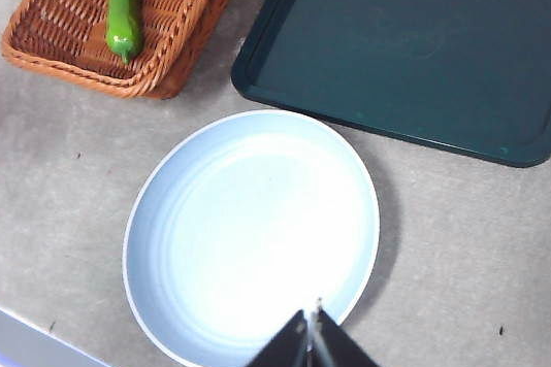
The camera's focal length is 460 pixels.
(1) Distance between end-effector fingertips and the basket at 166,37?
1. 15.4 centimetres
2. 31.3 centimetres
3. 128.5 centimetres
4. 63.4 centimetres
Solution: 2. 31.3 centimetres
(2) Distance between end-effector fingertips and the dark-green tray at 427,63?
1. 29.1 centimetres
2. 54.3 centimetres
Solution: 1. 29.1 centimetres
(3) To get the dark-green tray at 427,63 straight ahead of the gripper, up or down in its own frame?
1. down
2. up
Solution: 2. up
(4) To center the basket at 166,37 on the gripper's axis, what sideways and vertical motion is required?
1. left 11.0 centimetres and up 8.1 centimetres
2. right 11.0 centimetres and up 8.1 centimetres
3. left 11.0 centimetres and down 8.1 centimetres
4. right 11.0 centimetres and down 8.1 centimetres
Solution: 1. left 11.0 centimetres and up 8.1 centimetres
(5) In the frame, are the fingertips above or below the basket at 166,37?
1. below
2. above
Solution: 1. below
